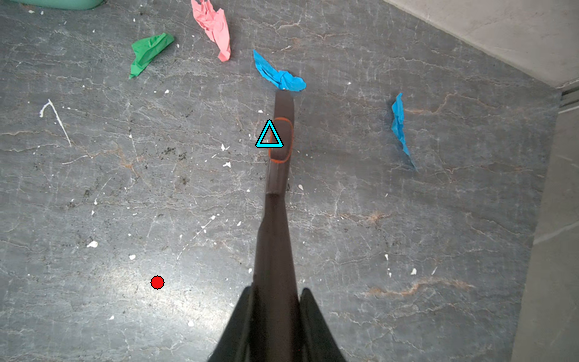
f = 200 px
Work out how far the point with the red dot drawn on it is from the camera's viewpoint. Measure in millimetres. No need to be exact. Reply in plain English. The depth is 267 mm.
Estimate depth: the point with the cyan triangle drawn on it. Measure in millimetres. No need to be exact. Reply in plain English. Approximately 304 mm.
